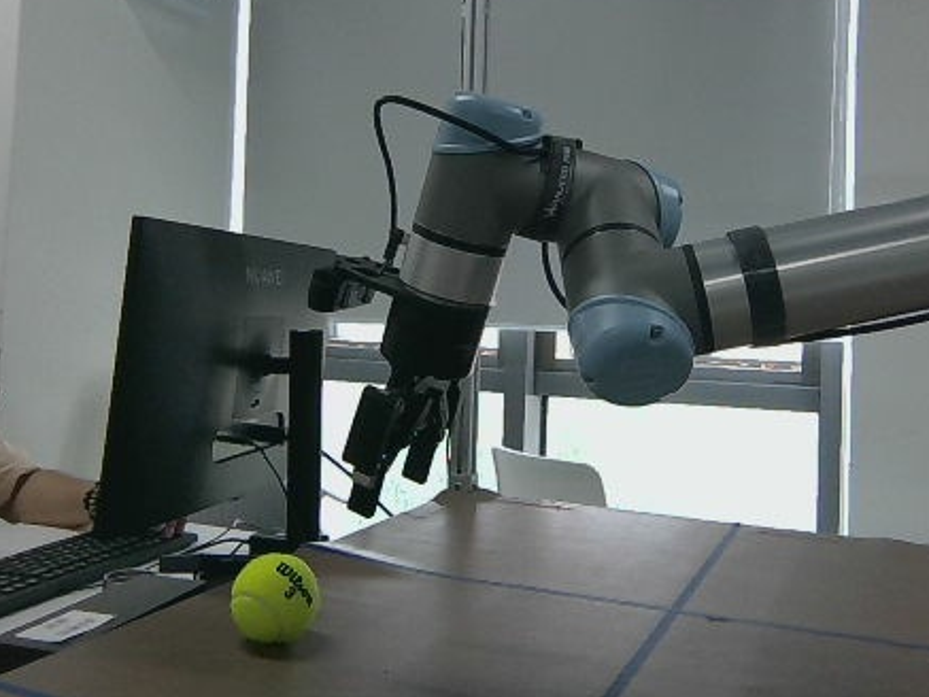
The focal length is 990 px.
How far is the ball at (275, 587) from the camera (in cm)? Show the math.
Real size ≈ 6.7 cm
Edge pixels: (275, 553), (275, 642)
Size in pixels = 642 - 553 = 89 px
Depth = focal length × real size / size in pixels = 990 × 6.7 / 89 = 74.5 cm
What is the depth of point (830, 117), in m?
2.40
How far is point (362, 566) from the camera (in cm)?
99.7
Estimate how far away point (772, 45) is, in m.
2.45
